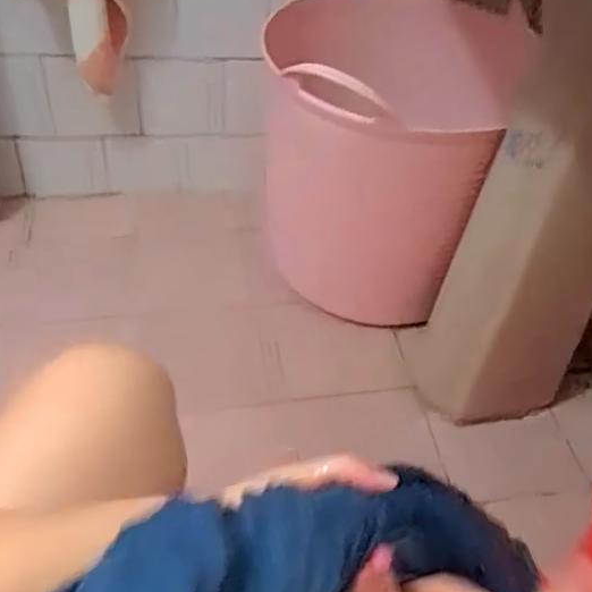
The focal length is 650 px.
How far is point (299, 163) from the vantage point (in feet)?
3.902

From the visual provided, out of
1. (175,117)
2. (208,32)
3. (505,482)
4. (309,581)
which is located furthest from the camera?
(175,117)

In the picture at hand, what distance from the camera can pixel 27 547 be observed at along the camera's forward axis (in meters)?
0.307

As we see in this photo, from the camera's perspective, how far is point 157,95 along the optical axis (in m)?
1.097

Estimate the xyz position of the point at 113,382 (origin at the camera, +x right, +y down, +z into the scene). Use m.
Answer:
(-0.138, 0.066, 0.498)

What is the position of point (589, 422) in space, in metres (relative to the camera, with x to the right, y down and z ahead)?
(0.431, 0.186, 0.941)

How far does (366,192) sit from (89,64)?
0.492 meters

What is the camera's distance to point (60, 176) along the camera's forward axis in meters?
1.163

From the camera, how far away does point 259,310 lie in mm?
1112

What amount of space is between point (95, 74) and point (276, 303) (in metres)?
0.473

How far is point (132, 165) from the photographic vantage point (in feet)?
3.855

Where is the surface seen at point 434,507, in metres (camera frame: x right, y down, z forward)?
(0.082, 0.125, 0.383)

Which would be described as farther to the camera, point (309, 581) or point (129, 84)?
point (129, 84)

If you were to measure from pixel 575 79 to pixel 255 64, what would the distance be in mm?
529

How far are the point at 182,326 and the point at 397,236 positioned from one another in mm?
390

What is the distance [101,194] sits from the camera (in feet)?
3.919

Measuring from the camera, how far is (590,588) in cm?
35.4

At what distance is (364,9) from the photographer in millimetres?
1032

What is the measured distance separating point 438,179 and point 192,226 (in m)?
0.457

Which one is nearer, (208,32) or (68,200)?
(208,32)

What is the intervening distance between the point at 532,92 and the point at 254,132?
21.43 inches

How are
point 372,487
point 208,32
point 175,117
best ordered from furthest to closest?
point 175,117
point 208,32
point 372,487

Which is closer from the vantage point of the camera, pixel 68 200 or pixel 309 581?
pixel 309 581
